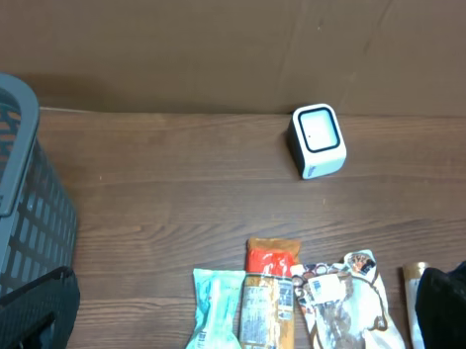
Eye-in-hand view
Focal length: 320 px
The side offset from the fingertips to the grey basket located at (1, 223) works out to 23 centimetres to the left.
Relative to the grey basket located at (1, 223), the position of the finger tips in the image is lower.
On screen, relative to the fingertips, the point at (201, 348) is lower.
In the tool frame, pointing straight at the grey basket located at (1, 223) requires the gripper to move down.
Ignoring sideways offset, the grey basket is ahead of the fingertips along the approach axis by 18 centimetres.
